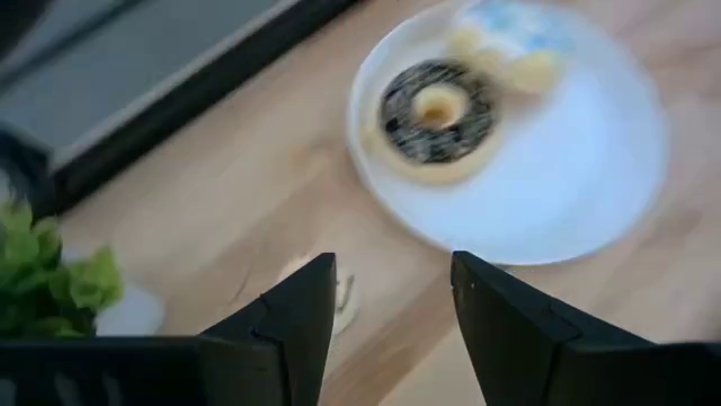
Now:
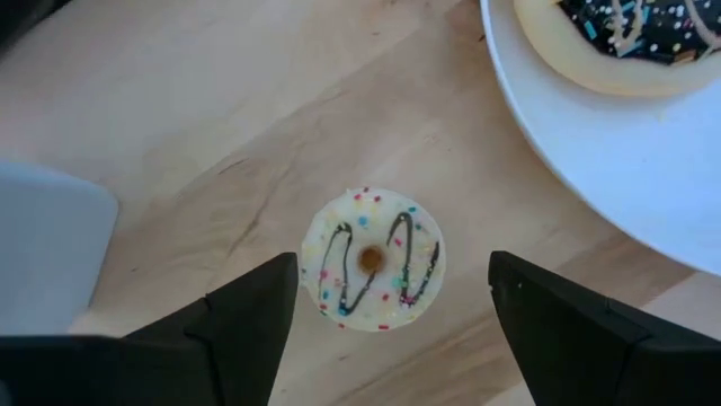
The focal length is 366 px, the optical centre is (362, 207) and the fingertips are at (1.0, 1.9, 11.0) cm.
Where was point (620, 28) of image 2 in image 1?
[415, 152]
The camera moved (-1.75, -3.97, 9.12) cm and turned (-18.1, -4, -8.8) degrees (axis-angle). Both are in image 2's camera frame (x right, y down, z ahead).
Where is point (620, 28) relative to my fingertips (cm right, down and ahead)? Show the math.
In image 1: (415, 152)
Lens distortion: small
With the camera's turn undone = (415, 152) rotated by (18.1, 4, 8.8) degrees = (467, 34)
Shift in x = 467 − 620 = -153 px
Pixels from centre = 467 − 362 = 105 px
Depth = (focal length × move right − pixels from centre × move ahead) / shift = (366 × (-1.75) − 105 × 9.12) / (-153) = (-640.5 − 957.6) / (-153) = -1598.1 / (-153) = 10.4 cm
Right of the camera = (x − centre x) × depth / focal length = (620 − 362) × 10.4 / 366 = 7.3 cm
Down from the camera = (y − centre y) × depth / focal length = (28 − 207) × 10.4 / 366 = -5.1 cm
Offset = (right, down, depth) − fingertips = (7.3, -5.1, 10.4) − (1.0, 1.9, 11.0) = (6.3, -7.0, -0.6) cm
If I closed now, would that point be between the fingertips? no
